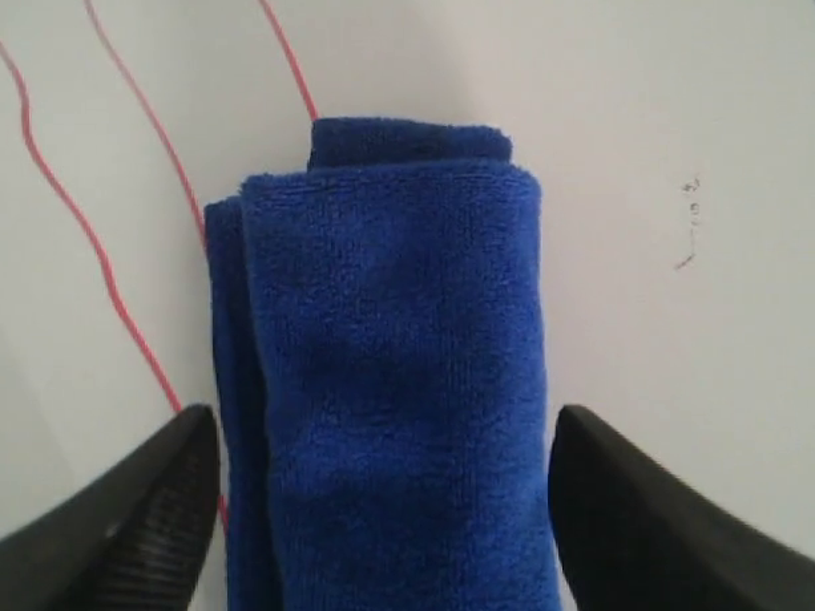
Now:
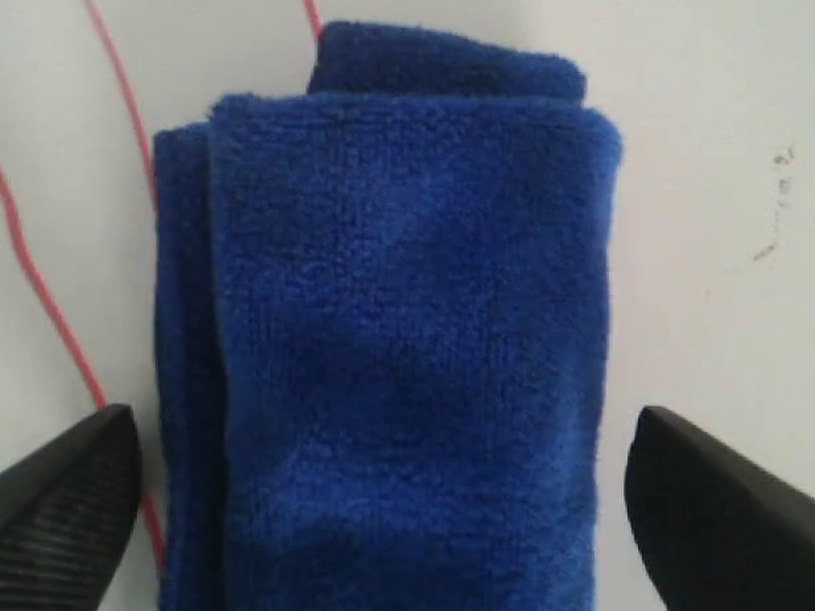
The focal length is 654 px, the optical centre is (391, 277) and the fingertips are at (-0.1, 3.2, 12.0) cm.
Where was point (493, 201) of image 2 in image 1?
[437, 233]
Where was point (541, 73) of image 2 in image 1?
[468, 140]
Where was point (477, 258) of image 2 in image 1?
[429, 274]
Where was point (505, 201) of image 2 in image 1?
[445, 232]
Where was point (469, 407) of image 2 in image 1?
[429, 382]
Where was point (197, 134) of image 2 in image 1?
[233, 204]
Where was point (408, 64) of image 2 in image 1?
[372, 143]
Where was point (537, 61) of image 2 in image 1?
[468, 131]
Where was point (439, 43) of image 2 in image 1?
[393, 127]
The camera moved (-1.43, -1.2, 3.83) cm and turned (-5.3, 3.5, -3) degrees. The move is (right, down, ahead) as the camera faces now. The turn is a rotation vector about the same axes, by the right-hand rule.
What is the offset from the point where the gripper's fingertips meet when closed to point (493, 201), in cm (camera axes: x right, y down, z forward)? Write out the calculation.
Match in image 1: (437, 233)
Lens distortion: small
Without the rotation = (437, 233) rotated by (5.3, -3.5, 3) degrees = (401, 173)
Parallax in x = 401 - 493 = -92 px
Pixels from centre = 401 - 391 = 10 px
Depth = (focal length · move right - pixels from centre · move ahead) / parallax = (654 · (-1.43) - 10 · 3.83) / (-92) = (-935.22 - 38.3) / (-92) = -973.52 / (-92) = 10.6 cm
Right of the camera = (x - centre x) · depth / focal length = (493 - 391) · 10.6 / 654 = 1.7 cm
Down from the camera = (y - centre y) · depth / focal length = (201 - 277) · 10.6 / 654 = -1.2 cm
From the fingertips = (right, down, depth) - fingertips = (1.7, -1.2, 10.6) - (-0.1, 3.2, 12.0) = (1.8, -4.4, -1.4) cm
Would the fingertips close on that exact spot? no
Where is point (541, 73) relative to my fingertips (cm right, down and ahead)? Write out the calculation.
Match in image 1: (468, 140)
Lens distortion: small
Without the rotation = (468, 140) rotated by (5.3, -3.5, 3) degrees = (438, 80)
Parallax in x = 438 - 541 = -103 px
Pixels from centre = 438 - 391 = 47 px
Depth = (focal length · move right - pixels from centre · move ahead) / parallax = (654 · (-1.43) - 47 · 3.83) / (-103) = (-935.22 - 180.01) / (-103) = -1115.23 / (-103) = 10.8 cm
Right of the camera = (x - centre x) · depth / focal length = (541 - 391) · 10.8 / 654 = 2.5 cm
Down from the camera = (y - centre y) · depth / focal length = (73 - 277) · 10.8 / 654 = -3.4 cm
From the fingertips = (right, down, depth) - fingertips = (2.5, -3.4, 10.8) - (-0.1, 3.2, 12.0) = (2.6, -6.6, -1.2) cm
Would the fingertips close on that exact spot? no
